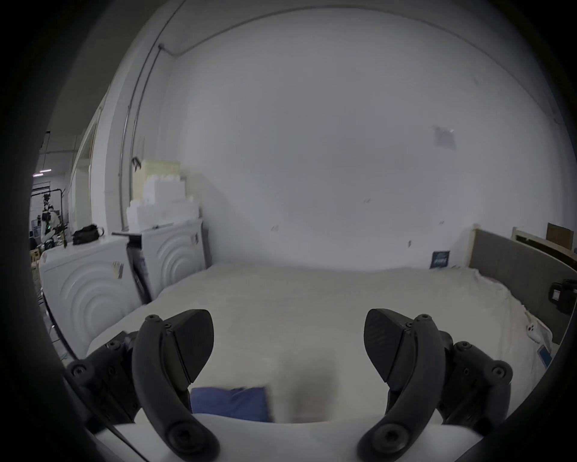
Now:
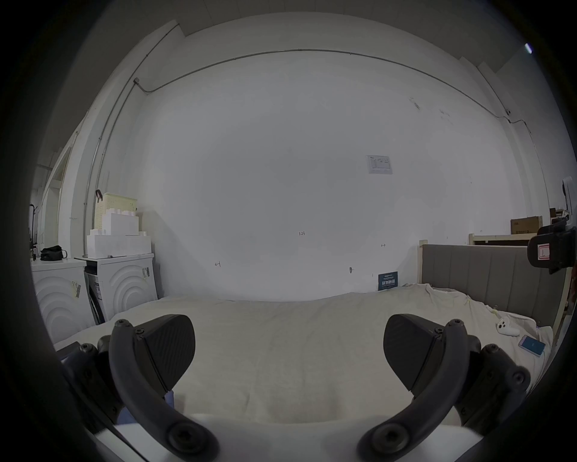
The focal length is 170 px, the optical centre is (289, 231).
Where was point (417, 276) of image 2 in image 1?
[466, 260]
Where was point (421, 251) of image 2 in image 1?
[473, 234]
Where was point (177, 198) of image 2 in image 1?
[226, 159]
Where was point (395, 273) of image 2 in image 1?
[447, 253]
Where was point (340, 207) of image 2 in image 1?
[406, 178]
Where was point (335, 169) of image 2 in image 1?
[402, 137]
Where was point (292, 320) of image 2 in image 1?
[359, 293]
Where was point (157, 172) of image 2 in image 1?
[199, 133]
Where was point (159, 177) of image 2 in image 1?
[203, 137]
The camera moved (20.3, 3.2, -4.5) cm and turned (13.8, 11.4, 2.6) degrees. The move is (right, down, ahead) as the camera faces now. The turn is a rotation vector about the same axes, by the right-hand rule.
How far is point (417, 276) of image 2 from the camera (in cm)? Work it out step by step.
In image 1: (466, 260)
Lens distortion: too large to triangulate
Estimated depth ≈ 110.0 cm
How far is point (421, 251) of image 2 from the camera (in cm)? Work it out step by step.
In image 1: (473, 234)
Lens distortion: too large to triangulate
Estimated depth ≈ 104.8 cm
